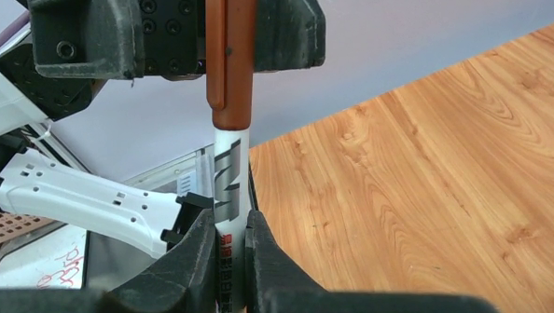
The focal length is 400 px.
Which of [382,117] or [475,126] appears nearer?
[475,126]

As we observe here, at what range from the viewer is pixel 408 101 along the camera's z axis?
659 millimetres

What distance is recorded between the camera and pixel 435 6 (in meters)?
0.661

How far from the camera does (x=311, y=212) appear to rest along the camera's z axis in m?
0.569

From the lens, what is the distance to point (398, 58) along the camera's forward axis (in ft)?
2.322

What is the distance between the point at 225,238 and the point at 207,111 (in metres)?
0.621

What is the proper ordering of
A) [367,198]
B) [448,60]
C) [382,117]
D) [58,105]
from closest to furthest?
1. [58,105]
2. [367,198]
3. [382,117]
4. [448,60]

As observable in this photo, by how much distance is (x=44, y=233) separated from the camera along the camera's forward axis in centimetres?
74.3

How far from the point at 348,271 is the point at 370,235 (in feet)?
0.184

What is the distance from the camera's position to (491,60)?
2.151 ft

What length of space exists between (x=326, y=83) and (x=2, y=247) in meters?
0.711

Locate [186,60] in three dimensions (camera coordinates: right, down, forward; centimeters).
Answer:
(-3.6, -3.8, 15.9)

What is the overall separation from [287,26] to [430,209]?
44.7 centimetres

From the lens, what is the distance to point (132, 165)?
0.756 m

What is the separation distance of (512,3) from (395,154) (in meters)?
0.341

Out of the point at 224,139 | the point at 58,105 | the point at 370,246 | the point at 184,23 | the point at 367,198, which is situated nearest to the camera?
the point at 224,139

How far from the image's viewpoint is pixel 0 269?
0.715 m

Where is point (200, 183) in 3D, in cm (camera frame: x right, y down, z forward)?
(-13.5, 4.8, 69.2)

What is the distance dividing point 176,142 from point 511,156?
21.04 inches

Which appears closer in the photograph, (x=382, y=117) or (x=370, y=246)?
(x=370, y=246)

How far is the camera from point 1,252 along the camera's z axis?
2.458ft

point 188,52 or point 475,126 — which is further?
point 475,126

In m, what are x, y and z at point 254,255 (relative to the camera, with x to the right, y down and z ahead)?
(-0.006, 0.024, 0.098)
